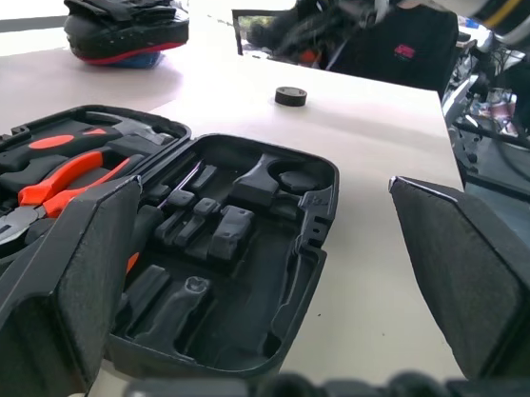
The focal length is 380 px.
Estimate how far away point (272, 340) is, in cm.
17.3
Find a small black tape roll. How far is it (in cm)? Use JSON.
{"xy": [291, 96], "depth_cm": 56.3}
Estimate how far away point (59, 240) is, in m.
0.07
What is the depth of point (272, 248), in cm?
25.4
